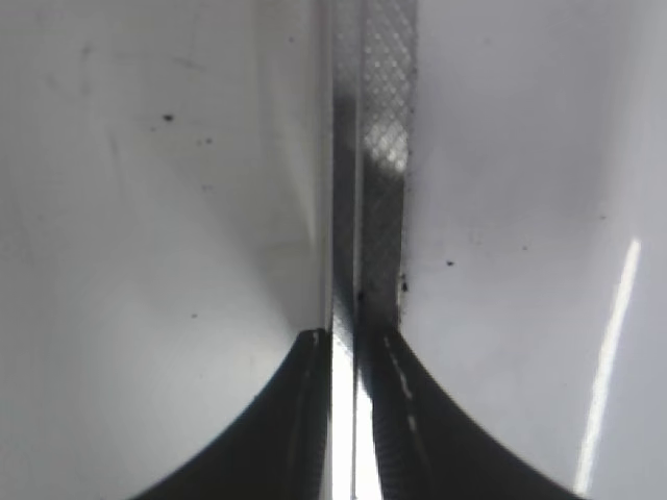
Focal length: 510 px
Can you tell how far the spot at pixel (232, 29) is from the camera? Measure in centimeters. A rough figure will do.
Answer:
around 11 centimeters
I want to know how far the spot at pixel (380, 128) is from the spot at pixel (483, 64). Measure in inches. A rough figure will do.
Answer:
around 1 inch
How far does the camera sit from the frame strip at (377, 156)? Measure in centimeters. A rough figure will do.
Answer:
around 11 centimeters
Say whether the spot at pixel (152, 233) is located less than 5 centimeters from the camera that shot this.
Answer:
no
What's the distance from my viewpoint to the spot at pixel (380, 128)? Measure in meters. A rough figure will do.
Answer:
around 0.11 meters
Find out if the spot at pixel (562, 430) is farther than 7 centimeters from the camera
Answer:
yes
